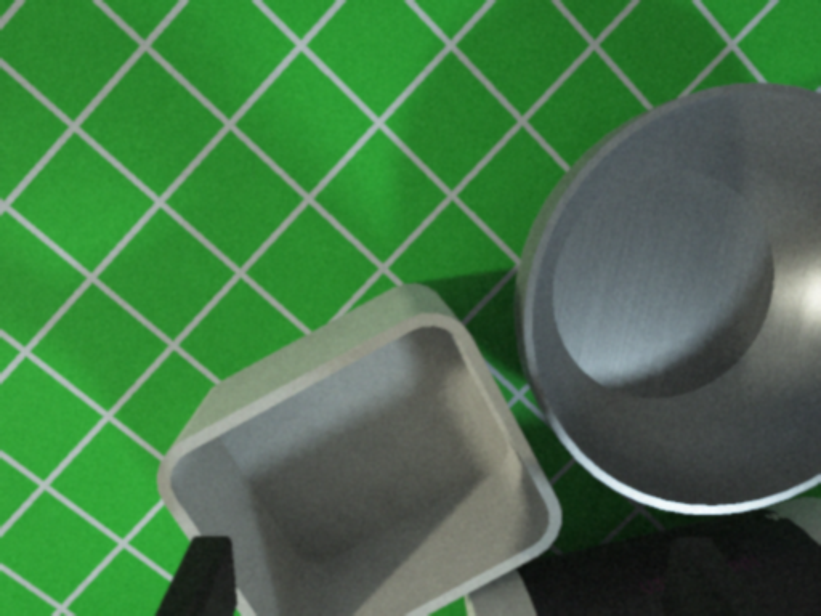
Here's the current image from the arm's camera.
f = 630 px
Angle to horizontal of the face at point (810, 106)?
About 85°.
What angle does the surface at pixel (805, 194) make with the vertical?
About 37°.
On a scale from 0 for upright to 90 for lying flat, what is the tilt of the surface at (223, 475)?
About 0°.
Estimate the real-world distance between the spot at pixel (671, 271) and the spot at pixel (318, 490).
About 124 millimetres.
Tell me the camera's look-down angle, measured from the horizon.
About 78°.
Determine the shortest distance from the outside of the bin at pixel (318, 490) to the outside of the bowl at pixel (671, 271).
About 7 millimetres.
